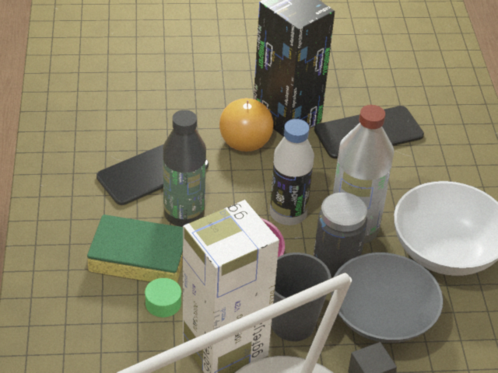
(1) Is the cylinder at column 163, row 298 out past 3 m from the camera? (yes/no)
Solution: No.
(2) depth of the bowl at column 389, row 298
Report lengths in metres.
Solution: 1.38 m.
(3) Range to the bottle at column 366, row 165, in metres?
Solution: 1.34 m.
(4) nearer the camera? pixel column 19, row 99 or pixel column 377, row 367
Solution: Pixel column 377, row 367.
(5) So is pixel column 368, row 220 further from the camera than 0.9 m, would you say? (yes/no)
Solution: Yes.
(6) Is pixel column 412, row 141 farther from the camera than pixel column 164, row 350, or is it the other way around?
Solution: Pixel column 412, row 141.
